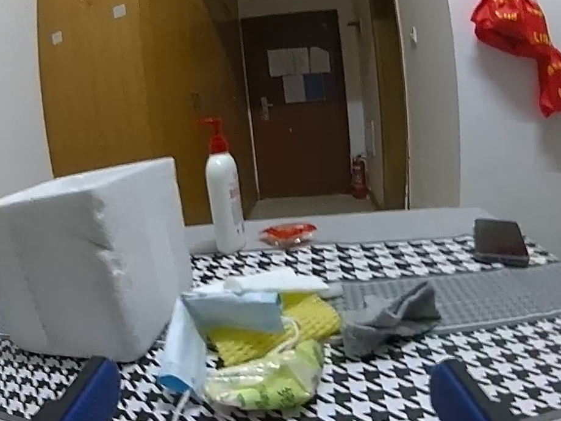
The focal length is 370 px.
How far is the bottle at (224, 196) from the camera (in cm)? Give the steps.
Physical size ≈ 19.9 cm
Opposite edges: (213, 117), (232, 252)
Size in pixels = √((232 - 213)² + (252 - 117)²) = 136 px
Depth = focal length · physical size / size in pixels = 370 · 19.9 / 136 = 54.1 cm
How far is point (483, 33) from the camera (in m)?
1.061
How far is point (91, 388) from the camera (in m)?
0.089
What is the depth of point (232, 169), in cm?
53.2
